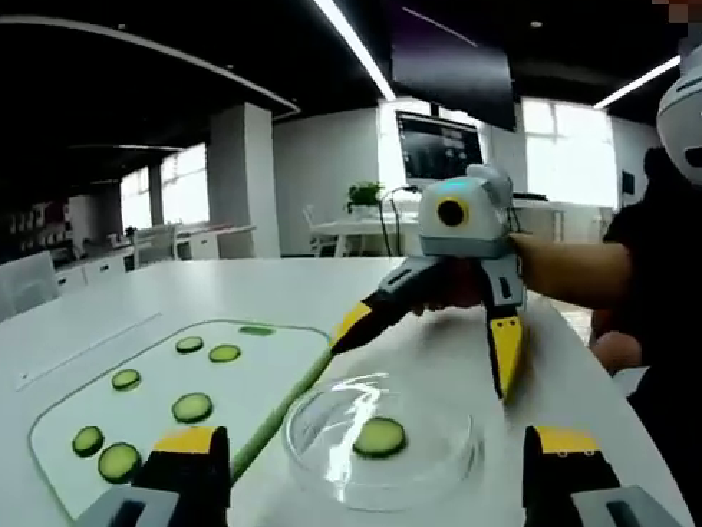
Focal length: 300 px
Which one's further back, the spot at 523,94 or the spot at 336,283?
The spot at 523,94 lies farther out.
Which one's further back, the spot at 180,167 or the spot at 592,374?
The spot at 180,167 lies farther out.
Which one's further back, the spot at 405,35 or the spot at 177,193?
The spot at 177,193 lies farther out.
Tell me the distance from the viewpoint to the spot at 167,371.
Its depth is about 233 mm.
